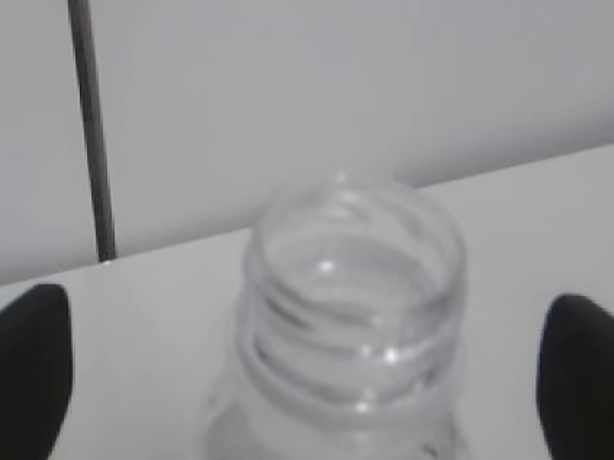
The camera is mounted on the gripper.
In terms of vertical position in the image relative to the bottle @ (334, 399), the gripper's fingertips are further up.
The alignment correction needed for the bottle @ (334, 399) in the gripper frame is 0.4 in to the right and 5.2 in down.
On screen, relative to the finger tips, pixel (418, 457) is lower.
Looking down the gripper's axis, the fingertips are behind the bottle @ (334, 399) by 5.2 in.
